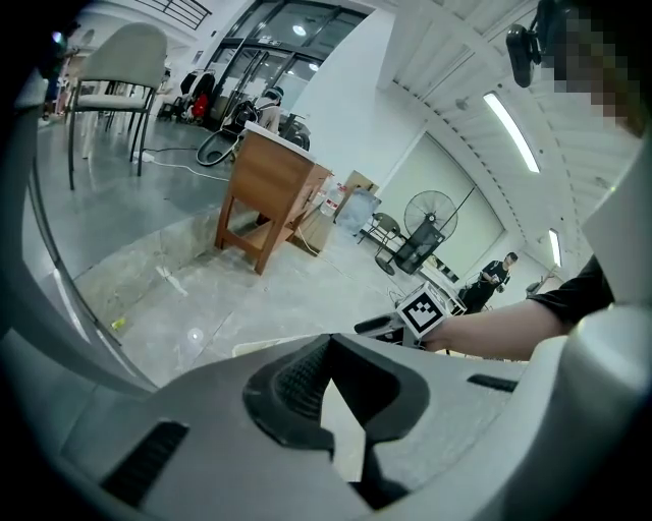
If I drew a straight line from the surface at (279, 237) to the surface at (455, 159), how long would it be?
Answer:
3.88 m
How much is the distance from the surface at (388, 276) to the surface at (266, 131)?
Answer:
2.31 m
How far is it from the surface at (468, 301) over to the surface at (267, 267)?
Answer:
5.07 m
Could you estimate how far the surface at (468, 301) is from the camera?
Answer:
3.35 m
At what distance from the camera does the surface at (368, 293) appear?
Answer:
1.58 m
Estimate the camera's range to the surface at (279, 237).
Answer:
1.18 m
